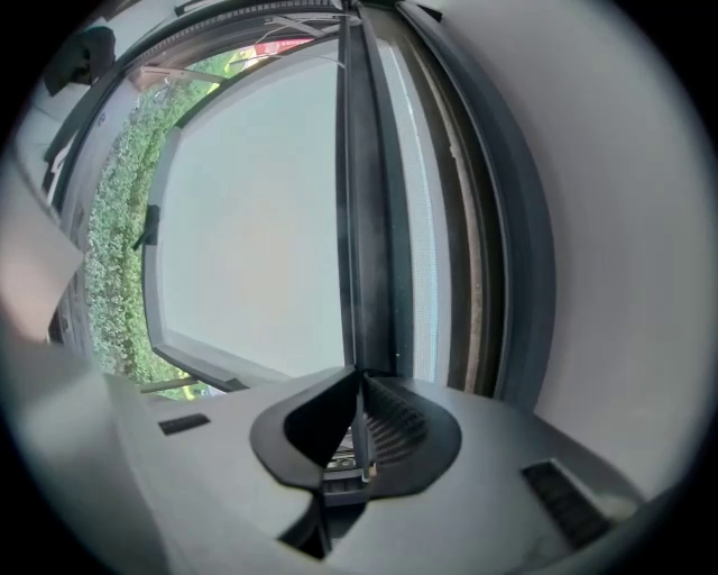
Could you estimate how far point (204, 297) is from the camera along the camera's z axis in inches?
11.19

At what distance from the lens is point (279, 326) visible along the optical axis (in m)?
0.245

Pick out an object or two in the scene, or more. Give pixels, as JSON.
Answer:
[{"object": "bar", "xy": [366, 202]}]

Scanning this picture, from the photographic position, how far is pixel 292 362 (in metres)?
0.242

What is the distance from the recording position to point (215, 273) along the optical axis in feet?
0.898

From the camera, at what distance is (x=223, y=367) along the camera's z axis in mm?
271

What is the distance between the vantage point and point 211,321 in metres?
0.282

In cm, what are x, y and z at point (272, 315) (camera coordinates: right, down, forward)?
(-13.9, 4.9, 24.7)

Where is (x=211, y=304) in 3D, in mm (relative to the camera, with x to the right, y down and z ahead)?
(-306, 43, 280)

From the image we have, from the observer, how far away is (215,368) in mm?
271

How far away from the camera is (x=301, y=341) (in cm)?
23.7
